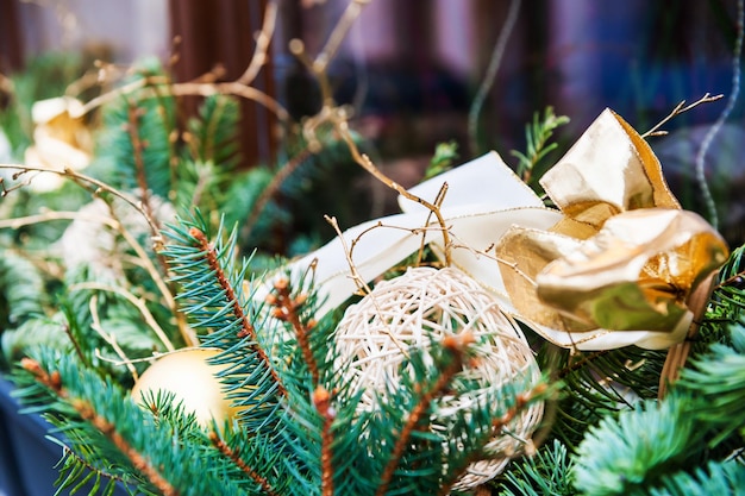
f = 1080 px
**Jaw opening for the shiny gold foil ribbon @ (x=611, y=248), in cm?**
approximately 9.8 centimetres

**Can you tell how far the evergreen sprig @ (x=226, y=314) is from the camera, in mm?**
approximately 500 millimetres

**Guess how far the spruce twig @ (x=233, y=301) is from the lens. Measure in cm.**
approximately 49.7 centimetres

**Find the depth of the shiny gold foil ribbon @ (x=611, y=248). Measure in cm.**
approximately 44.1 centimetres

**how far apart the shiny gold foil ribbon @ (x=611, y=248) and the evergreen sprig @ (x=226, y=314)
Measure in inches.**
approximately 7.0 inches

